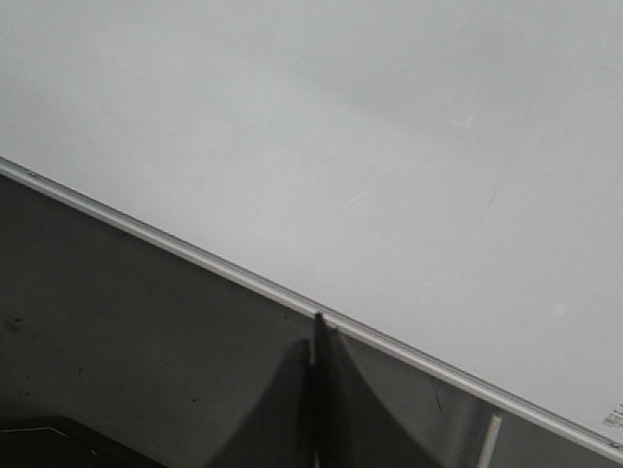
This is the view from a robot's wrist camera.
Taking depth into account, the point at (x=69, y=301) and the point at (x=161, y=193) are 792 mm apart.
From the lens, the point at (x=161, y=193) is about 446 mm away.
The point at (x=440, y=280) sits 403 mm from the camera.
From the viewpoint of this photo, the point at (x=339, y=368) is 96 mm away.
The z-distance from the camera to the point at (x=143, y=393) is 1065 mm.
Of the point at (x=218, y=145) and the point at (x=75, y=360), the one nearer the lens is the point at (x=218, y=145).
